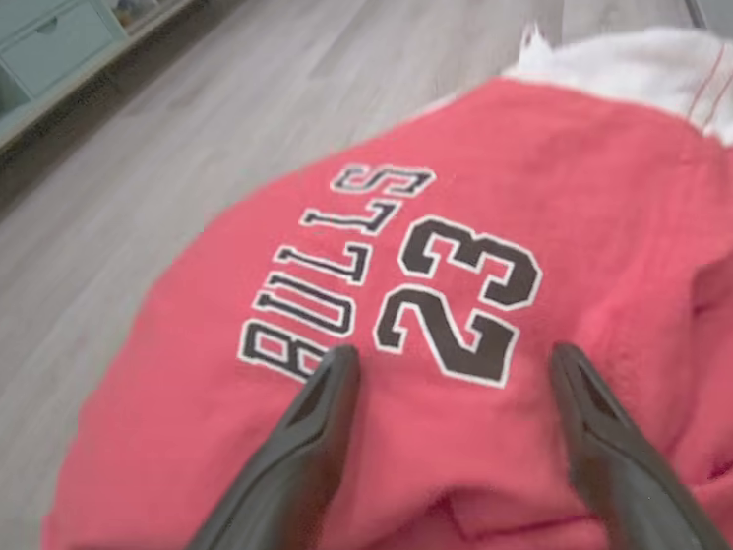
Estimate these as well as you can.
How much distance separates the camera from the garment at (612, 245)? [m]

Around 0.103 m

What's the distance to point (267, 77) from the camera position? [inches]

Around 64.7 in

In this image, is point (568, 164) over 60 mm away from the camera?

Yes

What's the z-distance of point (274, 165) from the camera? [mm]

Around 1191 mm

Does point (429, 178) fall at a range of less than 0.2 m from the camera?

Yes

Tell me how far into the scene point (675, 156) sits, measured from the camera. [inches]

Around 4.3 in

